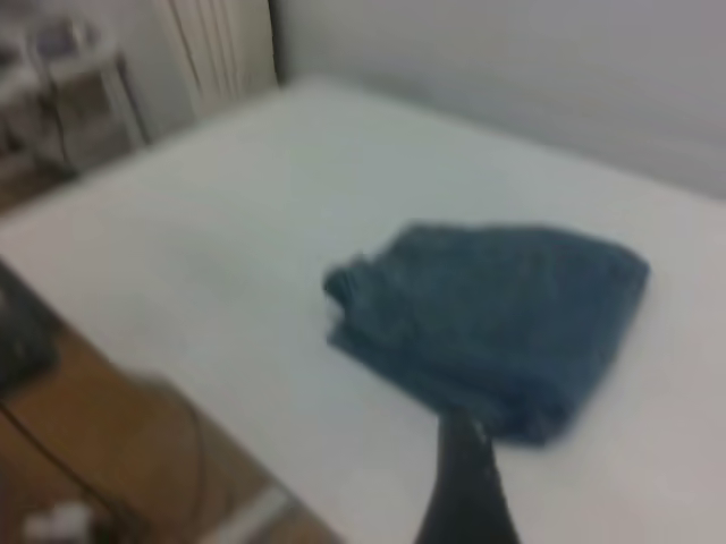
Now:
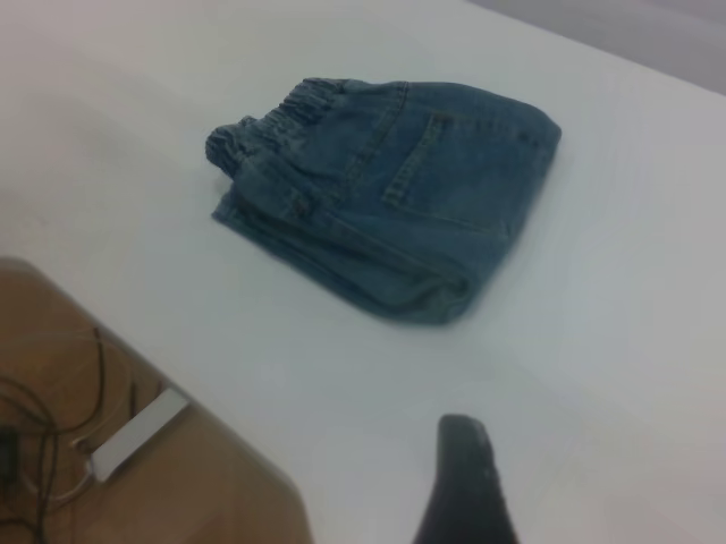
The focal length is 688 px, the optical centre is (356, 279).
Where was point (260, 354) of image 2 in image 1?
[368, 468]
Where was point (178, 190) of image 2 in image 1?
[298, 318]
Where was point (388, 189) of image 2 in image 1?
[486, 318]
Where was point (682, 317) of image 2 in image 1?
out of view
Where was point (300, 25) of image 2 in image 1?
[404, 174]
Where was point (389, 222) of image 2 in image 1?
[487, 349]
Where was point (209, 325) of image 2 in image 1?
[323, 440]
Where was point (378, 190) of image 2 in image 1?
[476, 320]
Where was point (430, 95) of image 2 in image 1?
[523, 234]
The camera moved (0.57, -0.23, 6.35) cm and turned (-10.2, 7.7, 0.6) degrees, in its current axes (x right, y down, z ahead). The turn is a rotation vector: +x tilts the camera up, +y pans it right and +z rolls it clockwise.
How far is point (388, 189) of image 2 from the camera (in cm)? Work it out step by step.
In image 1: (486, 318)
Lens distortion: small
Without the rotation = (486, 318) rotated by (10.2, -7.7, -0.6) degrees = (392, 194)
Disparity in y = 194 - 189 = 5 px, too small to triangulate
Estimated depth ~ 55.5 cm
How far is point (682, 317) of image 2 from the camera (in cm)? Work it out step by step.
In image 1: out of view, so can't triangulate
Estimated depth ~ 50.3 cm
